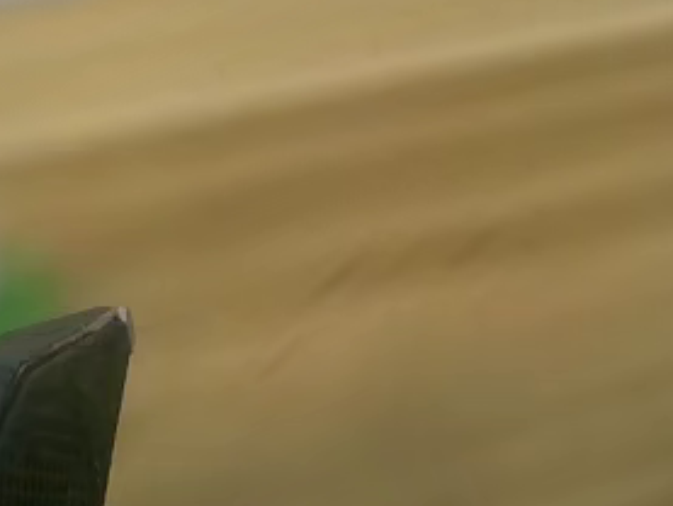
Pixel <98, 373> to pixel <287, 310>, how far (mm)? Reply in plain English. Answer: approx 81 millimeters
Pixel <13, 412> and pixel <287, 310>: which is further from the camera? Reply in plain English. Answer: pixel <287, 310>
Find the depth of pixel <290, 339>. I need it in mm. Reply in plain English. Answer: It's about 165 millimeters away.
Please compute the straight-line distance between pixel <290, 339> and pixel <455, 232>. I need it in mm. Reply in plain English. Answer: My estimate is 43 millimeters.
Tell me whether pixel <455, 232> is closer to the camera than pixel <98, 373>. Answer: no
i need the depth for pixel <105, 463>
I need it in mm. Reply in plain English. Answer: 91 millimeters.
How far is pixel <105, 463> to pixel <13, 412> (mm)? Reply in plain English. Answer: They're about 20 millimeters apart.
